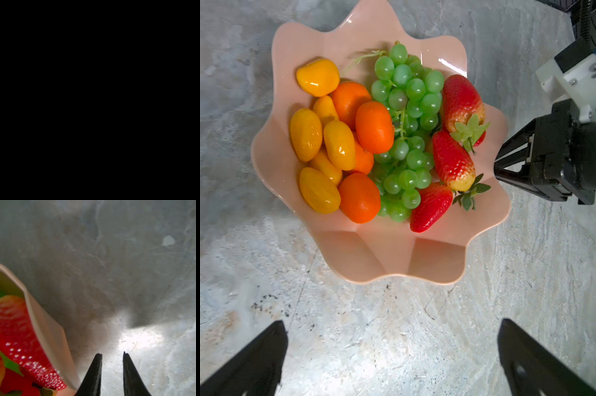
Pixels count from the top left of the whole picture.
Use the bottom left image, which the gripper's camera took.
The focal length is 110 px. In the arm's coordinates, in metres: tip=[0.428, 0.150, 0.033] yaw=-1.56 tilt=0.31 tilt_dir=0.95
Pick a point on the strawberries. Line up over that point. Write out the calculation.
Strawberries: pixel (14, 329)
Going straight down, the gripper lands at: (116, 339)
Offset right in the image ≈ -0.062 m
Offset up in the image ≈ 0.034 m
Image right, in the arm's axes = (cos(yaw), sin(yaw)) = (cos(-1.56), sin(-1.56)) = (0.011, -1.000)
Image up, in the arm's axes = (-sin(yaw), cos(yaw)) = (1.000, 0.011)
Move = offset right * image right + offset up * image up = -0.062 * (0.011, -1.000) + 0.034 * (1.000, 0.011) = (0.033, 0.062) m
New position = tip + move = (0.428, 0.150) + (0.033, 0.062) = (0.461, 0.212) m
Length of the move = sqrt(0.033^2 + 0.062^2) = 0.070 m
Already lined up (within 0.02 m)? 0.070 >= 0.02, so no
